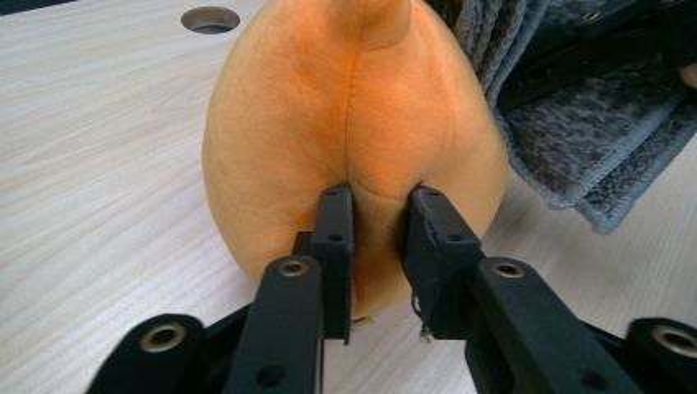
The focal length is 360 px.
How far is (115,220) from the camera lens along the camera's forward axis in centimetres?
18.4

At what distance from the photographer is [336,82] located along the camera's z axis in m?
0.088

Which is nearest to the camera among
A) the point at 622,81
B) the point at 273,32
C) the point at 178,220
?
the point at 273,32

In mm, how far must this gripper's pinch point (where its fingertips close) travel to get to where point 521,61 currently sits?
83

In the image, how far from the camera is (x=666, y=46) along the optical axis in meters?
0.105

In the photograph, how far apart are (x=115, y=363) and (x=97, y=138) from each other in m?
0.212

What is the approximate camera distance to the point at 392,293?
4.17 inches

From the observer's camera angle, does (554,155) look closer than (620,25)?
No

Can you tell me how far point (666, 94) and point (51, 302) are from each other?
0.257 m

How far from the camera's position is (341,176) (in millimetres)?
96

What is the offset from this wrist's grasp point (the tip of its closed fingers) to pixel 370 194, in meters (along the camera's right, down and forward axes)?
(-0.004, -0.007, -0.018)

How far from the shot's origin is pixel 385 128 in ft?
0.294

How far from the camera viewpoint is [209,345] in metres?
0.062

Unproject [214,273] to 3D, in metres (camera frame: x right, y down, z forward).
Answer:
(-0.065, 0.038, 0.173)

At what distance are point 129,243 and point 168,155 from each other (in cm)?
6.2

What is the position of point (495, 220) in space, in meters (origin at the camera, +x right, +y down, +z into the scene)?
(0.091, 0.015, 0.216)

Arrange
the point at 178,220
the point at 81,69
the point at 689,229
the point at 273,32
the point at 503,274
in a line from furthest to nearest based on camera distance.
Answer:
the point at 81,69
the point at 689,229
the point at 178,220
the point at 273,32
the point at 503,274

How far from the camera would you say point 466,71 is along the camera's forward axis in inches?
3.97

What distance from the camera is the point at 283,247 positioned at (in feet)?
0.344

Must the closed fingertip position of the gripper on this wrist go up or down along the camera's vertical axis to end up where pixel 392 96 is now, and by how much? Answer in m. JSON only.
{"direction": "up", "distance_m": 0.032}

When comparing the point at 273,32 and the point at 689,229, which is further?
the point at 689,229

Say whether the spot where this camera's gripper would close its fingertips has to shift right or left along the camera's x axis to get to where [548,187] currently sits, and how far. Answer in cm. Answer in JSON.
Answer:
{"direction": "right", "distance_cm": 6.9}

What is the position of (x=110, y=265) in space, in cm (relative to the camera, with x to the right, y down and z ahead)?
(-11.3, 3.3, 16.9)

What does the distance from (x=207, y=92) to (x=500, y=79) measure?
0.661 ft

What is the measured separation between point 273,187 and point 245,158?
1.1 centimetres

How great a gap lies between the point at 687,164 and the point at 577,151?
0.232 metres

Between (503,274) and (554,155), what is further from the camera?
(554,155)
